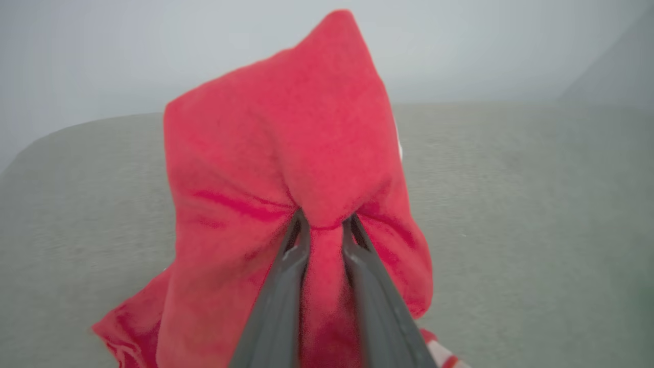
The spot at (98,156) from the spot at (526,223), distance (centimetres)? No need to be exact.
approximately 48 centimetres
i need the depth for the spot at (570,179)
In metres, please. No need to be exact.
approximately 0.30 metres
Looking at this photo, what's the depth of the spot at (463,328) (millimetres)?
approximately 200 millimetres
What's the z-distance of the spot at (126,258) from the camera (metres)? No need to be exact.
approximately 0.22 metres
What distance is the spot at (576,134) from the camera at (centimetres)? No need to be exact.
approximately 36 centimetres
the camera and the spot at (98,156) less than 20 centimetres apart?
no
